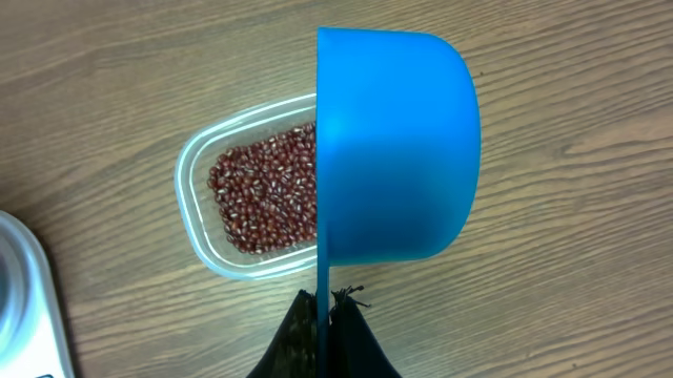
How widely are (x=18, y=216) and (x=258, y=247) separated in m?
0.229

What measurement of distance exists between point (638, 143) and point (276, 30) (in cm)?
35.8

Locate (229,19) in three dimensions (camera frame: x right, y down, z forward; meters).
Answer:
(-0.098, -0.159, 0.322)

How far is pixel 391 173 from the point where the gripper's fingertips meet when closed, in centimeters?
4.3

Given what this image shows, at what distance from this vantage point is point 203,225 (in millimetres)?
245

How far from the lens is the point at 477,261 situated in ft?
1.013

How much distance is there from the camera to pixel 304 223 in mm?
285

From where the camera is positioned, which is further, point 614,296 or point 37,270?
point 614,296

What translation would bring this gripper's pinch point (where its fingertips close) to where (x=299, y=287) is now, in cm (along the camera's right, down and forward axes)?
(-3.1, 5.5, 21.1)

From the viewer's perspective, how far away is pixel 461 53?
32.3 cm

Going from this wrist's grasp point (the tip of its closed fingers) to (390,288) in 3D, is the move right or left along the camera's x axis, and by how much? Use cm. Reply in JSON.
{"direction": "right", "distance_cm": 5.2}

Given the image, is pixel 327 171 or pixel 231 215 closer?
pixel 327 171

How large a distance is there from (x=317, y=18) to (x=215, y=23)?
97mm

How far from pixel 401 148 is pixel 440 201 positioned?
0.055 ft

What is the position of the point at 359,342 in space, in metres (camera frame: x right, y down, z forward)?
(0.005, 0.030, 0.065)

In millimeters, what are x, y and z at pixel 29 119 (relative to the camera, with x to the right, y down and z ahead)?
(-282, -63, 313)

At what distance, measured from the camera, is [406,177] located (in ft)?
0.267

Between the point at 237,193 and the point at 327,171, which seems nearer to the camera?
the point at 327,171

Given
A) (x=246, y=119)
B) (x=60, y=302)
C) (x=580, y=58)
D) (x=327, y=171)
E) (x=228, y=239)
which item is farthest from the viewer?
(x=580, y=58)

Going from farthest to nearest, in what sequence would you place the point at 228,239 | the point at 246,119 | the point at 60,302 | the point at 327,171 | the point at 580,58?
the point at 580,58, the point at 60,302, the point at 228,239, the point at 246,119, the point at 327,171

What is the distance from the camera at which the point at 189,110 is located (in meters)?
0.315

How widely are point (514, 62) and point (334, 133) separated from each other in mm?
317

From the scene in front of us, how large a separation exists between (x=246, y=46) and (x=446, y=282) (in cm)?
28.7

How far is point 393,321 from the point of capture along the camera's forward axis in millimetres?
305

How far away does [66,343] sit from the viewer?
0.299m

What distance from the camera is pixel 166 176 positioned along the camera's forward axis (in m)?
0.311

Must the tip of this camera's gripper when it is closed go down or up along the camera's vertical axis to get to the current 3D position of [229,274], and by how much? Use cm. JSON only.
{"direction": "down", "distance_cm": 2.6}
